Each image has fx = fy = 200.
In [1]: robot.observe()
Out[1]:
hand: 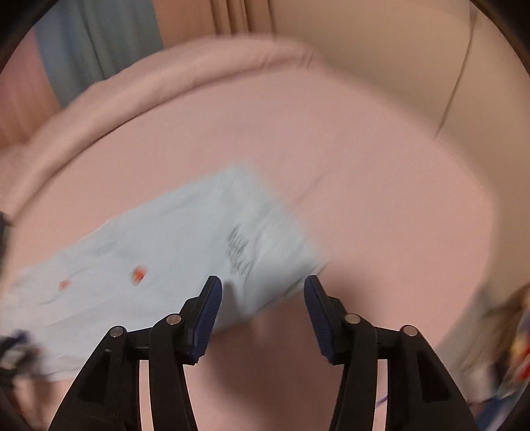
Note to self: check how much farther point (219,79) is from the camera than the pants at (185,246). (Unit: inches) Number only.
8.8
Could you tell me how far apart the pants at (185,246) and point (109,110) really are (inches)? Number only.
18.0
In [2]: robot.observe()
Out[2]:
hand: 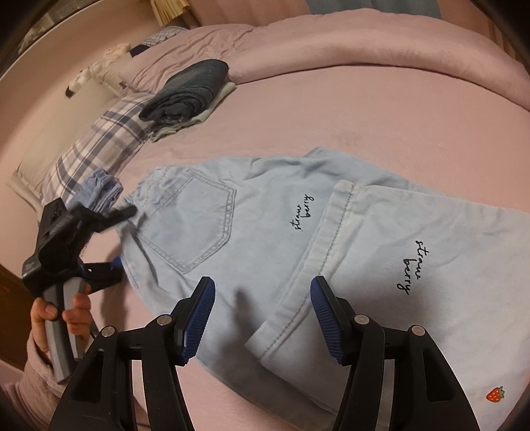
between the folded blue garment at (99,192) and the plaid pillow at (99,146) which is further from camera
plaid pillow
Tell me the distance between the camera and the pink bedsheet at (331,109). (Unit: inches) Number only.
10.1
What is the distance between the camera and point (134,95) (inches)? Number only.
23.7
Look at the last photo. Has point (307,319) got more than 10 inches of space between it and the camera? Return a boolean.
false
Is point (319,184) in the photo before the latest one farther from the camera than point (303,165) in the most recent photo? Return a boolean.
true
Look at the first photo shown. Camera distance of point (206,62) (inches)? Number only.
14.7
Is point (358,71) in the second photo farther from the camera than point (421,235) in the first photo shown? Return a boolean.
true
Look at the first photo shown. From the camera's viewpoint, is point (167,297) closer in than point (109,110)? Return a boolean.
true
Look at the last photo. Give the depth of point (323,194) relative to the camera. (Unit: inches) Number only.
6.5
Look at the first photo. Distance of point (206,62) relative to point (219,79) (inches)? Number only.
2.4
